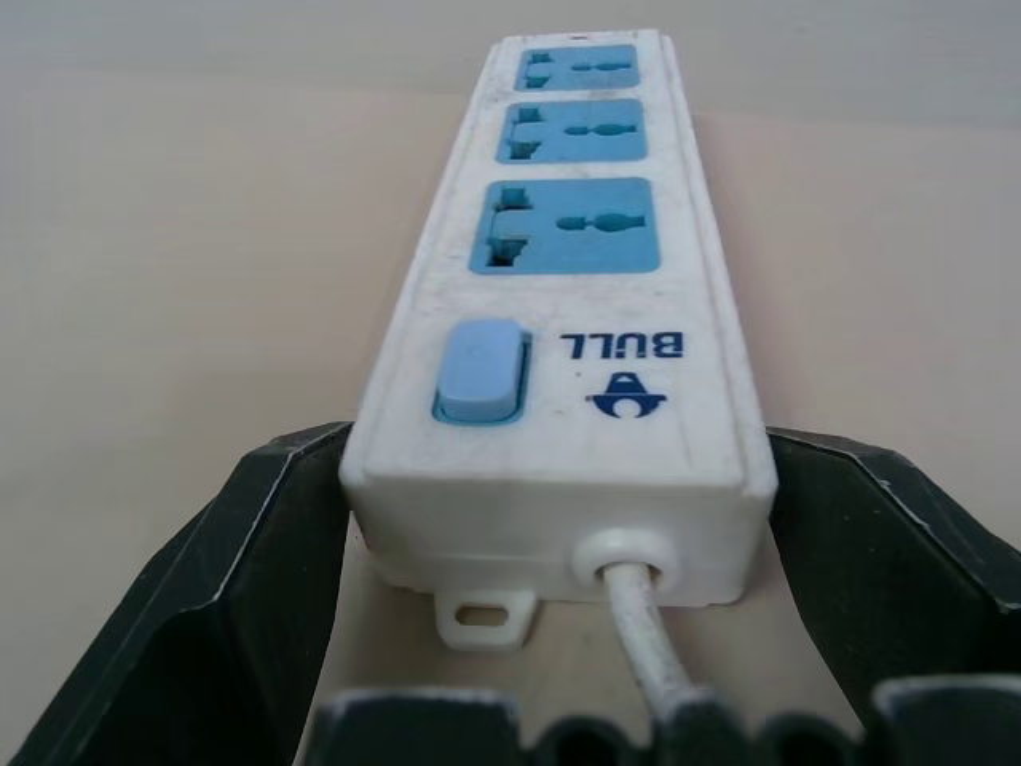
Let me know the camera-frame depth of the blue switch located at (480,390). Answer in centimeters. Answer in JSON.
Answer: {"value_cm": 8.5}
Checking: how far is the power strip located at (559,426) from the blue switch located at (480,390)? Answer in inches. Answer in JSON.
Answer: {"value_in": 0.5}
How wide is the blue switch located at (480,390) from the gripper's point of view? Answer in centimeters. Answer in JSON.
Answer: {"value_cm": 1.1}
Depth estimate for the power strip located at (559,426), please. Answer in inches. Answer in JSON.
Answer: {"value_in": 3.3}
